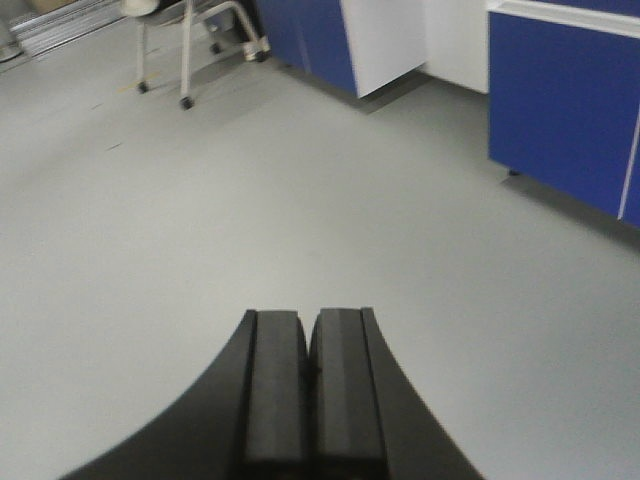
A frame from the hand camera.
Operator: Depth difference? point x=362, y=99 vs. the grey floor near x=299, y=199.
Robot: 0.46 metres
Operator: Of the two, point x=45, y=353 and point x=608, y=169, which is closest to the camera?
Robot: point x=608, y=169
Operator: Estimate depth: point x=111, y=74.
Robot: 3.33 metres
